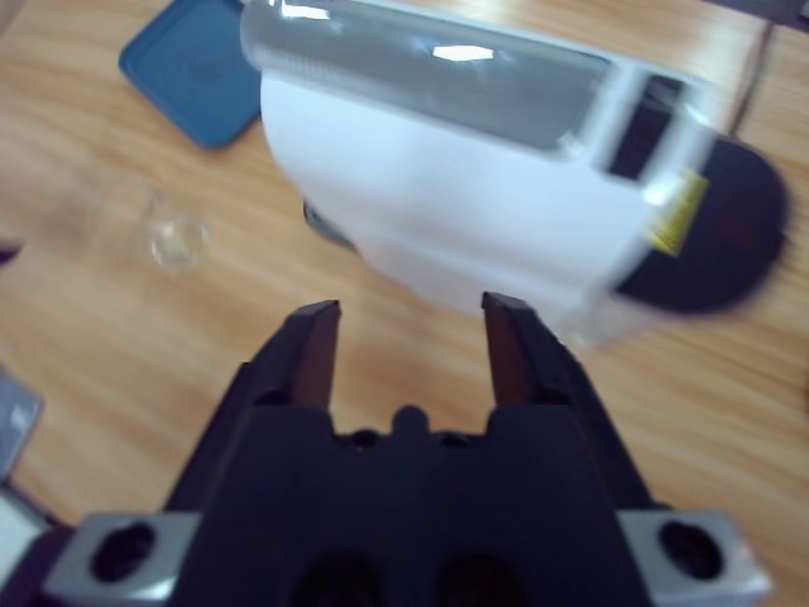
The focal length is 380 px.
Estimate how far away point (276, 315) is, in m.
0.387
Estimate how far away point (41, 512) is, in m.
0.382
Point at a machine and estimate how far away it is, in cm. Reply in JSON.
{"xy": [480, 190], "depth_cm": 16.3}
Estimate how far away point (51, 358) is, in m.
0.415
